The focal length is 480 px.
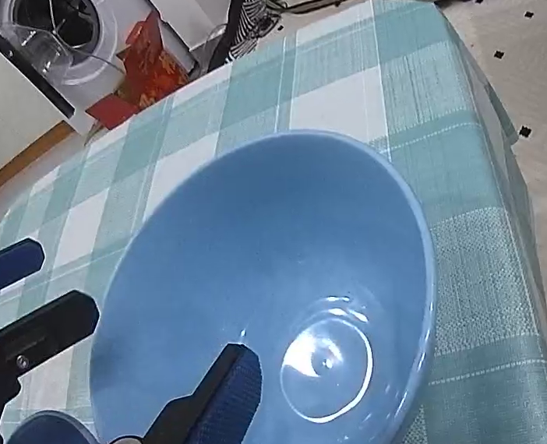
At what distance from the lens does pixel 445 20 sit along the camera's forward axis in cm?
33.4

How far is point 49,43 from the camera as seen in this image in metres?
1.272

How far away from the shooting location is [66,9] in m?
1.345

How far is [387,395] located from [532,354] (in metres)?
0.069

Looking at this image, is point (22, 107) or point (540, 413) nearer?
point (540, 413)

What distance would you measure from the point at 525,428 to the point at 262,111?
309mm

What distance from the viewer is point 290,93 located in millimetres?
387

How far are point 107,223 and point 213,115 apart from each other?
0.145 metres

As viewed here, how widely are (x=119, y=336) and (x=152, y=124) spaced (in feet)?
1.059

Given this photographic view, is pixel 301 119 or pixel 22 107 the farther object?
pixel 22 107

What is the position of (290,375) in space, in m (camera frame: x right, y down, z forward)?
(0.006, 0.079, 0.239)

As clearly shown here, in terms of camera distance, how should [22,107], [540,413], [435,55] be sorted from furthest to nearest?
[22,107], [435,55], [540,413]

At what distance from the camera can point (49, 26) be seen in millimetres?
1389

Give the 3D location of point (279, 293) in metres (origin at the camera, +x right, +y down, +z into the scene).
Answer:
(0.003, 0.037, 0.249)

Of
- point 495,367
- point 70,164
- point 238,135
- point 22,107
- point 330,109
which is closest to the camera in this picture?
point 495,367

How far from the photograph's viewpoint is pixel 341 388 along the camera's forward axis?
0.730 feet

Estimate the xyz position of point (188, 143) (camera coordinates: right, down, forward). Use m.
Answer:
(-0.080, -0.070, 0.434)

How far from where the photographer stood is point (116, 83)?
5.191ft

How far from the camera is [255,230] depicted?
24.4 centimetres

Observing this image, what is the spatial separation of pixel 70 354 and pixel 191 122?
239 millimetres

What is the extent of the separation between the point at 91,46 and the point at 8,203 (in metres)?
1.062

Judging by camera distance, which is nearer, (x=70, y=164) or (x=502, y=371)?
(x=502, y=371)

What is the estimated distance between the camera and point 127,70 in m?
1.246
